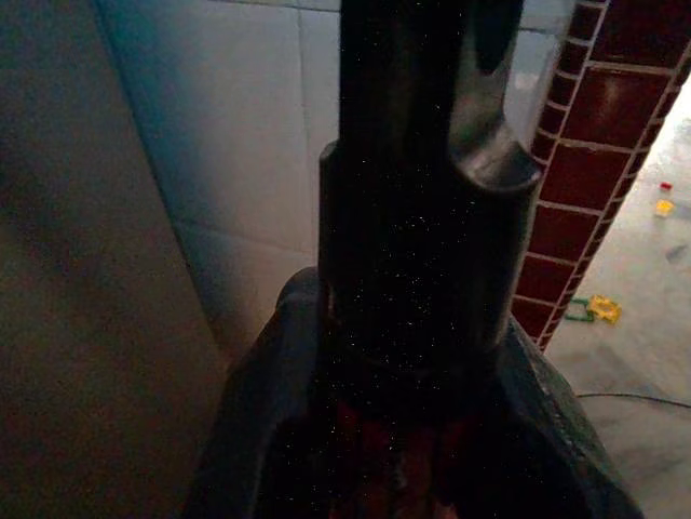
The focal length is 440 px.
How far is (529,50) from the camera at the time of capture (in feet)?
0.851

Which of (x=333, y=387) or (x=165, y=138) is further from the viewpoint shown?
(x=165, y=138)

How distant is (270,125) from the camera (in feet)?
1.179

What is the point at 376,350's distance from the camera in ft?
0.191

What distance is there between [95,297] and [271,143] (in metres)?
0.179

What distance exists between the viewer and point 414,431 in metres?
0.062

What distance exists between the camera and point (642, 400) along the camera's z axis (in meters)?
0.878

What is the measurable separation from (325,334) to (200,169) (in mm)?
393

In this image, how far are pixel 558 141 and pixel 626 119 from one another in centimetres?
3.8

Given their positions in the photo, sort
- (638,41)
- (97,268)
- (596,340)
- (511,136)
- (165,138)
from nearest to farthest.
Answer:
(511,136), (638,41), (97,268), (165,138), (596,340)

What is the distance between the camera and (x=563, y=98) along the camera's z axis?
269mm

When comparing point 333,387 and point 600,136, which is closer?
point 333,387

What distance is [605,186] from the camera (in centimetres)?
29.0

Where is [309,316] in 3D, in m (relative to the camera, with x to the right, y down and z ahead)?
(-0.006, 0.009, 0.071)

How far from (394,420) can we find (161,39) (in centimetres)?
37.1

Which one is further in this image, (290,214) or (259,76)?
(290,214)

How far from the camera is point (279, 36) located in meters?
0.307

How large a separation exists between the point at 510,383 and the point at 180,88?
1.242ft

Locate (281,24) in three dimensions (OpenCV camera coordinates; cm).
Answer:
(-4.6, -16.0, 30.1)

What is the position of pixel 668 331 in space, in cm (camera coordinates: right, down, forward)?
(72.9, 16.3, 100.3)

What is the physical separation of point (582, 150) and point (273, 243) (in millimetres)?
289

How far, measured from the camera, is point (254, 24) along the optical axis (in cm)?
30.7

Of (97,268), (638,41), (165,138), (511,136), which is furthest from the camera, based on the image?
(165,138)
